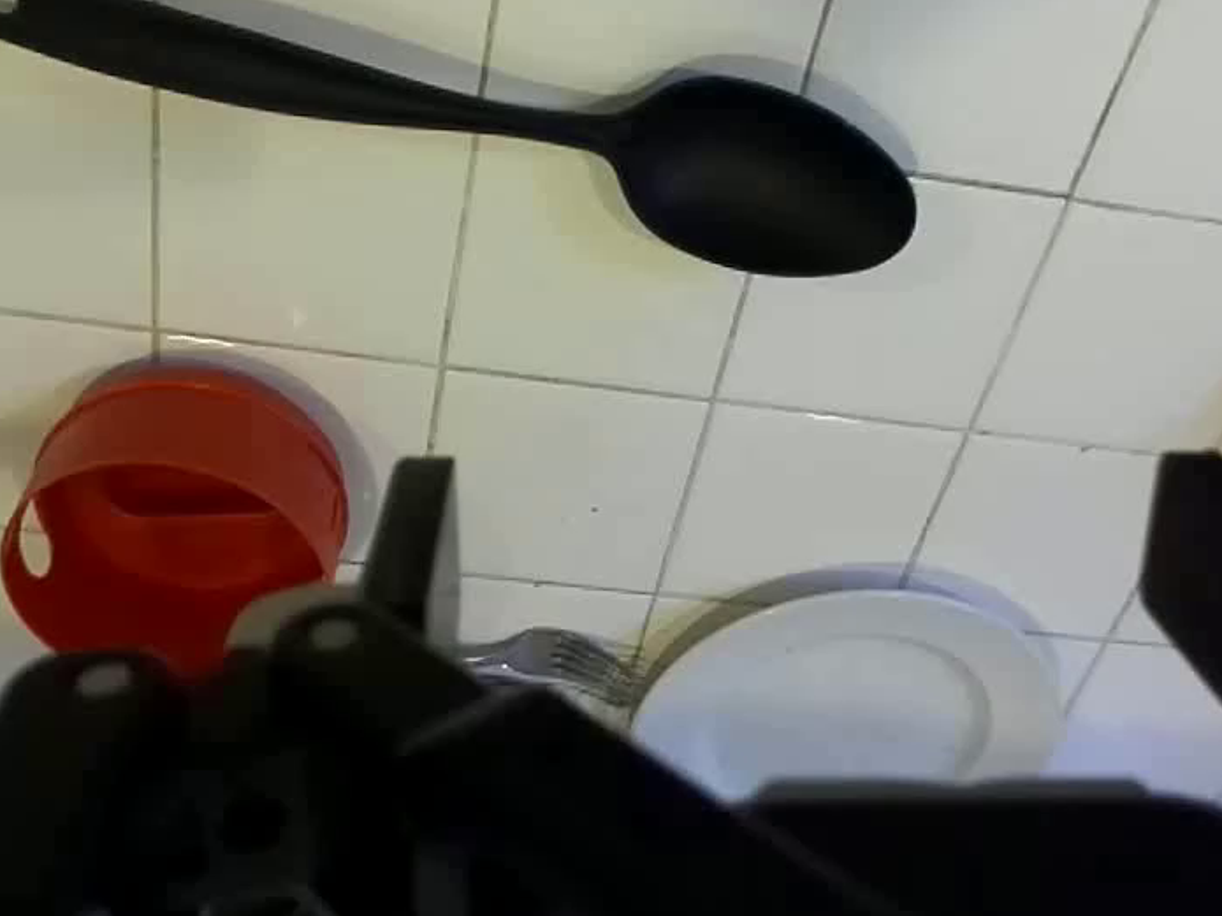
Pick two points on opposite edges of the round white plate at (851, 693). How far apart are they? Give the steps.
True span ≈ 19.6 cm
Edges: (638, 707), (1054, 674)
Span in the image = √((1054 - 638)² + (707 - 674)²) = 417 px
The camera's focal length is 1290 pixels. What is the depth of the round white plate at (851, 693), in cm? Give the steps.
Distance from the camera = focal length × true span / span in the image = 1290 × 19.6 / 417 = 60.6 cm
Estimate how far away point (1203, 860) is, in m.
0.089
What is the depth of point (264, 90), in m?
0.407
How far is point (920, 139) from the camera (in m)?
0.466
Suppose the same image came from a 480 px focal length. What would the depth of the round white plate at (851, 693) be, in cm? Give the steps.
Distance from the camera = focal length × true span / span in the image = 480 × 19.6 / 417 = 22.6 cm
